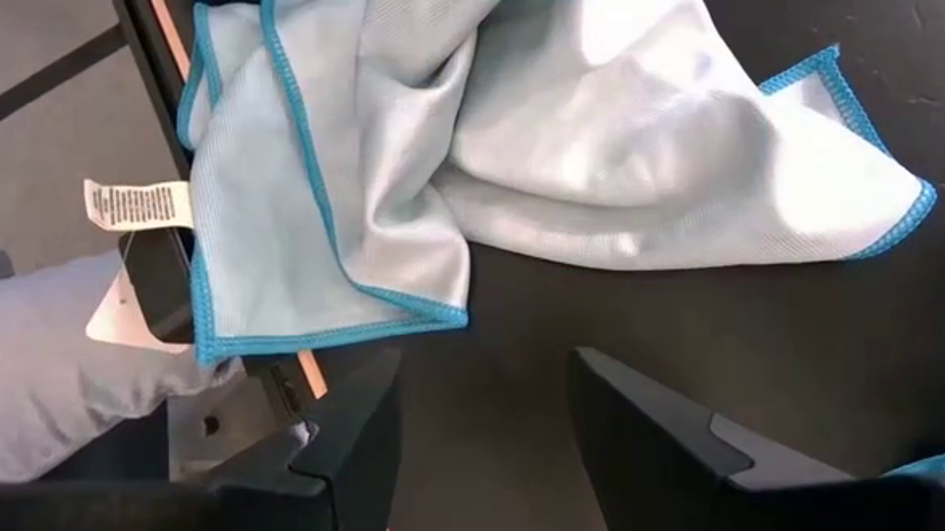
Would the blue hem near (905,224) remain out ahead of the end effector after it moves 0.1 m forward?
nope
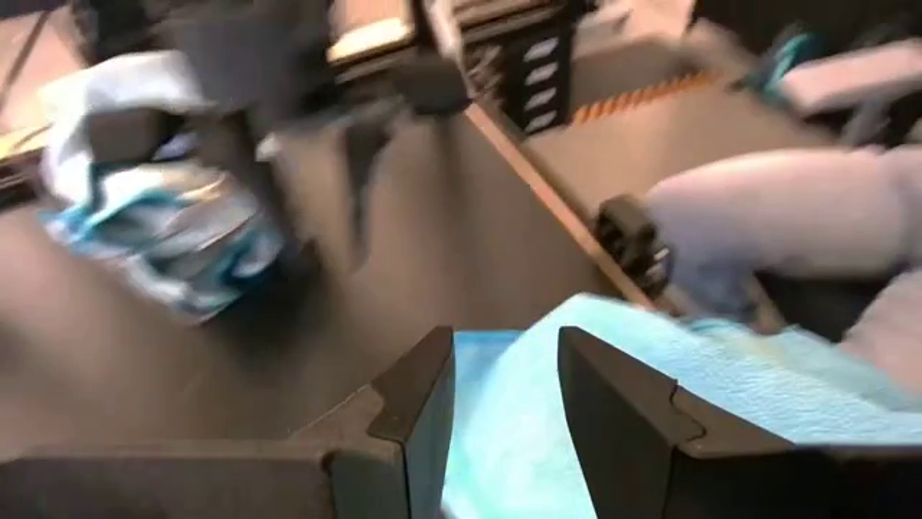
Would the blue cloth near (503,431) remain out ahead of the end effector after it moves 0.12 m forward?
nope
